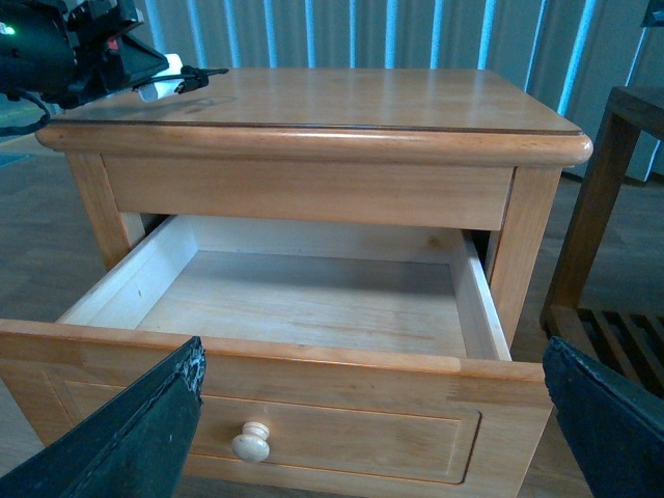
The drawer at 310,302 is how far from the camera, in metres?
0.461
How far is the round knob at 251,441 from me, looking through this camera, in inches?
10.4
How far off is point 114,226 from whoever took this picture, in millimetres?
427
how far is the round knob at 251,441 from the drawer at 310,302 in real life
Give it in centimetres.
21.0
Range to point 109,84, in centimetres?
33.1
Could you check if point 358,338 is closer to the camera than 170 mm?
No
